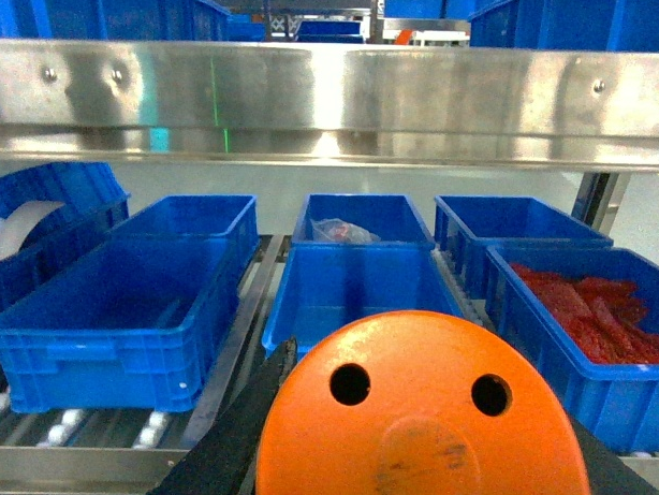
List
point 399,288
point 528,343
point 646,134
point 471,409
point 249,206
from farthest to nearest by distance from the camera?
point 249,206
point 399,288
point 528,343
point 646,134
point 471,409

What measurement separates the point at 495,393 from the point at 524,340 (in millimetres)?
842

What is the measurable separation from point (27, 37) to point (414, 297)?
2.818 feet

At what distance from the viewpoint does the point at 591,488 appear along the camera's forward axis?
0.059 metres

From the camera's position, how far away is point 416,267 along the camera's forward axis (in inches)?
40.20

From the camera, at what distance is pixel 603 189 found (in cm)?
121.3

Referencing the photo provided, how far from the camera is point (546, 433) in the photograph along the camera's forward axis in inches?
2.43

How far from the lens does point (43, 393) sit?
69.9cm

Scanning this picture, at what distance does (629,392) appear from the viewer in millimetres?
601

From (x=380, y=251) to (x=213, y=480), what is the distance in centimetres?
95.6

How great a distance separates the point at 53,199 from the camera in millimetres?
1113

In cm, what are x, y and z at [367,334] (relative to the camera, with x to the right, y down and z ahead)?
(0.6, 1.4, 6.9)

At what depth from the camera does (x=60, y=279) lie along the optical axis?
852 mm

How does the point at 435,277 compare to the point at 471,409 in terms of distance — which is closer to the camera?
the point at 471,409

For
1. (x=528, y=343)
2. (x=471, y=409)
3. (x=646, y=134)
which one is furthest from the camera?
(x=528, y=343)

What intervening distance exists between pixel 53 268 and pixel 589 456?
1.253 meters

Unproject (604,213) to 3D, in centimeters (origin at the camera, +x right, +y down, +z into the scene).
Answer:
(80.4, -10.0, 124.0)

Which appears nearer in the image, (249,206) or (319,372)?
(319,372)

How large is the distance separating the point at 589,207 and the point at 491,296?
515 millimetres

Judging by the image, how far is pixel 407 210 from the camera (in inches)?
51.49

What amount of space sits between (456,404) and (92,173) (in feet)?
4.729

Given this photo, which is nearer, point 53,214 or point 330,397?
point 330,397

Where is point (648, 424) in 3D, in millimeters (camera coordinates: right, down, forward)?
(475, 264, 624)
